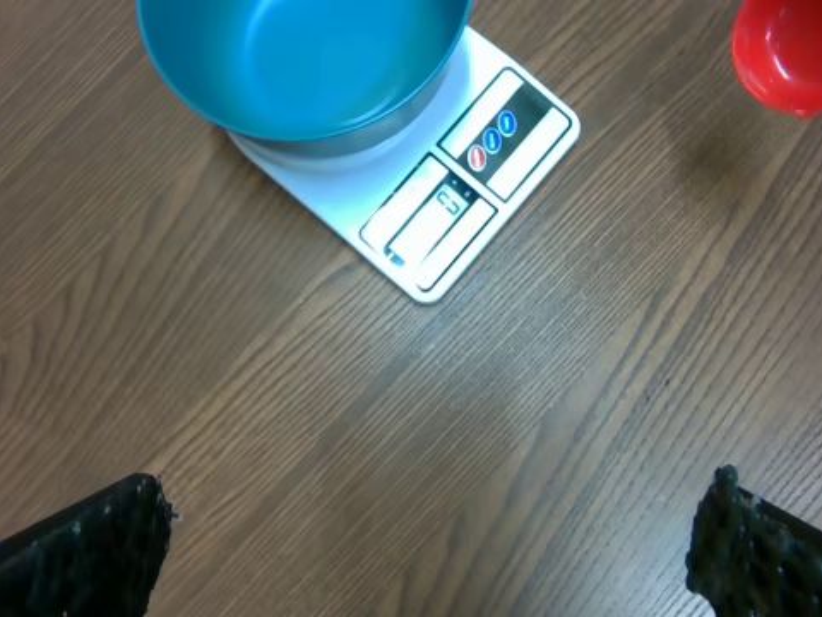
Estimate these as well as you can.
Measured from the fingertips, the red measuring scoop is 0.27 m away.
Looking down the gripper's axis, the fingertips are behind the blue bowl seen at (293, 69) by 0.29 m.
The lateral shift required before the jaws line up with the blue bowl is 0.09 m left.
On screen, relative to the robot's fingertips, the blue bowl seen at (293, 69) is higher.
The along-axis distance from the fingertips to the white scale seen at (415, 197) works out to 0.26 m.
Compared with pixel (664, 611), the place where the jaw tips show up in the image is higher.
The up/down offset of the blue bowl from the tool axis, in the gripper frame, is 0.06 m up.
